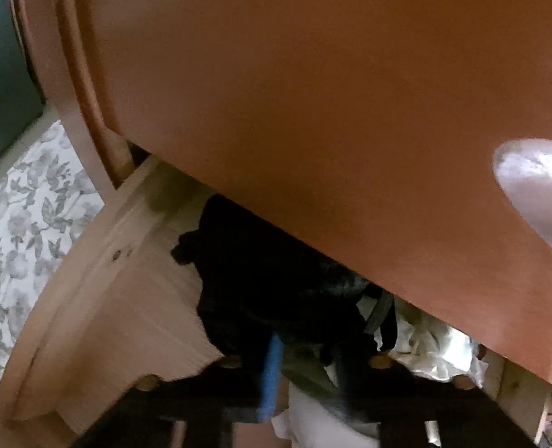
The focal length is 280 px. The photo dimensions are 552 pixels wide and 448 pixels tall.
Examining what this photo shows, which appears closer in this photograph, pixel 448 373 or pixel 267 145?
pixel 267 145

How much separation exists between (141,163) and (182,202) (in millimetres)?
53

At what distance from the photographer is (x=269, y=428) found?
144 millimetres

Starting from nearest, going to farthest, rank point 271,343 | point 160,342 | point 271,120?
point 271,120 → point 271,343 → point 160,342

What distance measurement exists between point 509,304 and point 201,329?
6.53 inches

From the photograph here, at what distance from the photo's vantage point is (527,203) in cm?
4.1

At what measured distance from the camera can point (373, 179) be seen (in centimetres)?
6.3

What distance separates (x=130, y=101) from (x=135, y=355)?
14.8 centimetres

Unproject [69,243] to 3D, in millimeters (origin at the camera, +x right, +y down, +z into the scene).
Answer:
(-316, 25, 339)

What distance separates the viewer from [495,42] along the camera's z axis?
26 millimetres

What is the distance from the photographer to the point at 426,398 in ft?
0.188

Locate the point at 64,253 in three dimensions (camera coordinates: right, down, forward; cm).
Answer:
(-32.0, 4.0, 33.0)

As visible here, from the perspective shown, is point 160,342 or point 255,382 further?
point 160,342

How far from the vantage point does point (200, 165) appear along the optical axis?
9.6cm

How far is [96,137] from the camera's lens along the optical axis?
0.374 feet

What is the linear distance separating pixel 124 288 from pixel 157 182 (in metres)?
0.075

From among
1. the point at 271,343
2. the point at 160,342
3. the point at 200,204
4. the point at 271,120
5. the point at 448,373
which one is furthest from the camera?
the point at 200,204

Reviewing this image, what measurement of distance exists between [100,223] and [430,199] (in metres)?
0.146

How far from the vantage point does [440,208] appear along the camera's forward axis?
5.7 centimetres

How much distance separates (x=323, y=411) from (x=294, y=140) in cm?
14.0

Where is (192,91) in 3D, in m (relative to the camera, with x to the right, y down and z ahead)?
(-0.025, -0.038, 0.071)

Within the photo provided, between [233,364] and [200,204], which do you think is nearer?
[233,364]

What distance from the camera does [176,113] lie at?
82 mm
